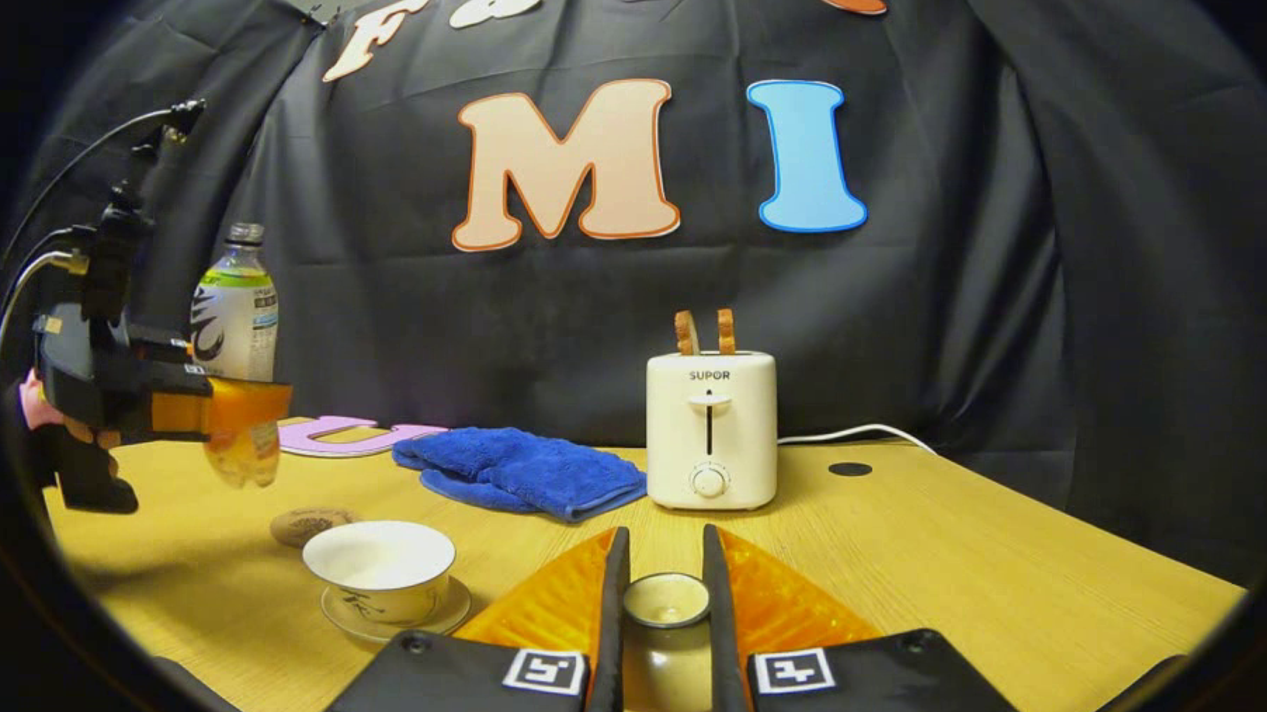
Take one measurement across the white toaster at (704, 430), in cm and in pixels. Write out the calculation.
True span ≈ 12.8 cm
Opposite edges: (648, 430), (776, 430)
Span in the image = 776 − 648 = 128 px
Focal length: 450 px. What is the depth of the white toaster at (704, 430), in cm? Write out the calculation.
Distance from the camera = focal length × true span / span in the image = 450 × 12.8 / 128 = 45.0 cm
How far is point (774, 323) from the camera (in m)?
0.70
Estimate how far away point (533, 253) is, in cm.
73.1
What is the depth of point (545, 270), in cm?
73.2
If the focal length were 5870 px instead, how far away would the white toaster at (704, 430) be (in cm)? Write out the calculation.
Distance from the camera = focal length × true span / span in the image = 5870 × 12.8 / 128 = 587.0 cm
